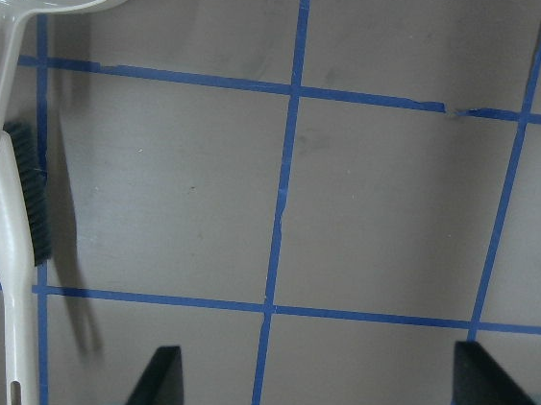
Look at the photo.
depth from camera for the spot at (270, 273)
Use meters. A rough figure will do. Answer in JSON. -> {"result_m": 0.49}
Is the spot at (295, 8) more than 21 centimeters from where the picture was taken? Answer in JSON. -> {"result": true}
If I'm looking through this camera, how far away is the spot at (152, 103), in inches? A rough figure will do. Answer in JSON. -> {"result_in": 17}
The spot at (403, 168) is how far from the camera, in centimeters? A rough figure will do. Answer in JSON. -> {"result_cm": 46}
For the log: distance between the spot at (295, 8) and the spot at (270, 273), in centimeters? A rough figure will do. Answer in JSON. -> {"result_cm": 27}
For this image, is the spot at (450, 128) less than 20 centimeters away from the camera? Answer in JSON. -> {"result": false}
